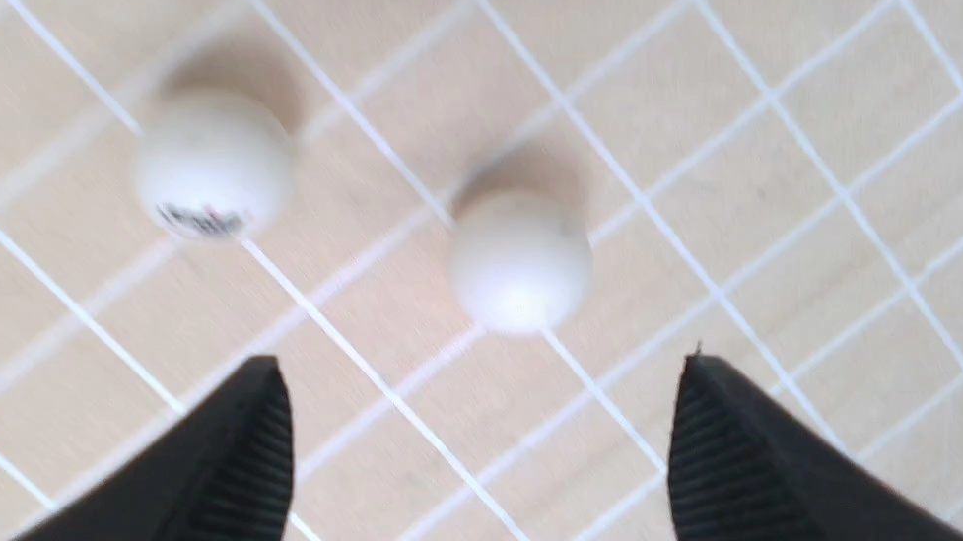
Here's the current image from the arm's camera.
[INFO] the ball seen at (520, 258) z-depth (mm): 226
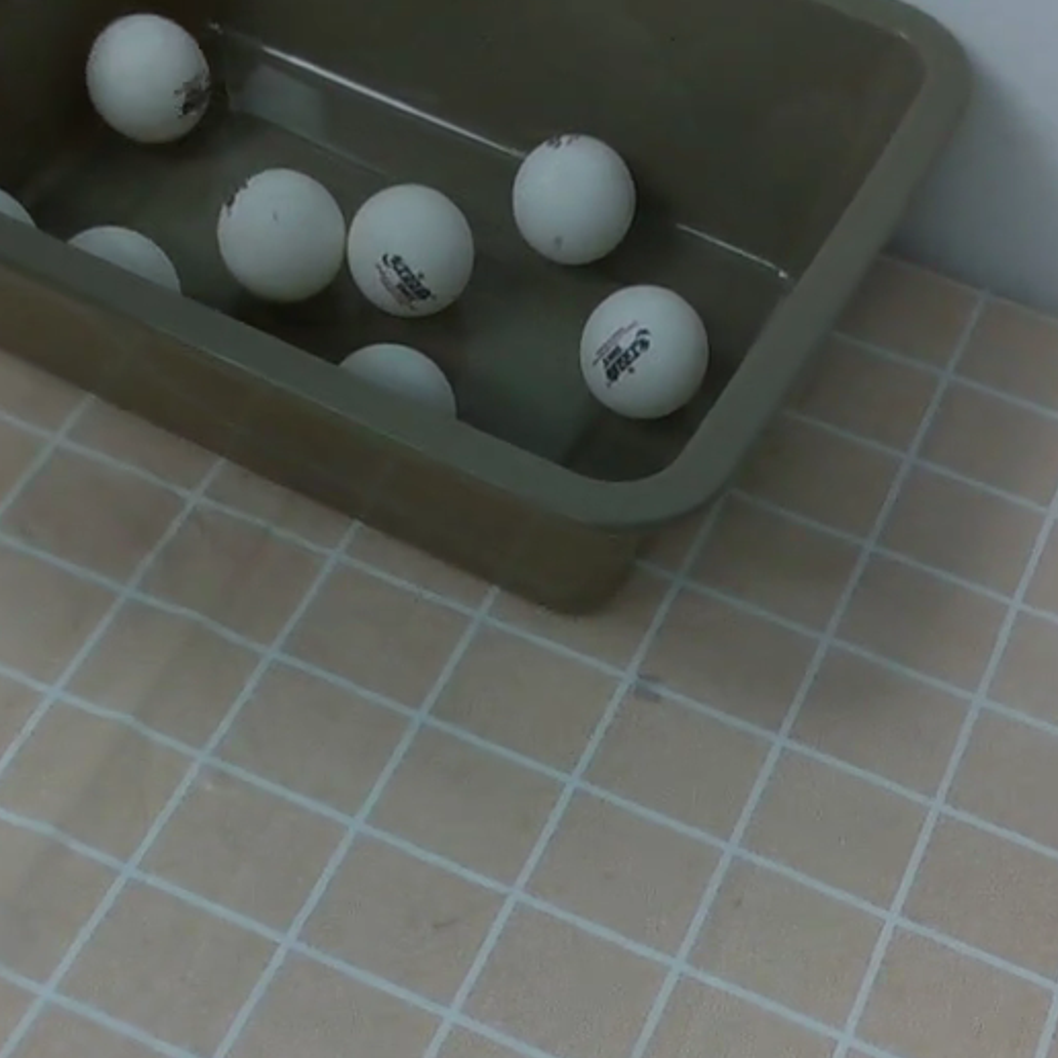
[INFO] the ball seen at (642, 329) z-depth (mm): 559
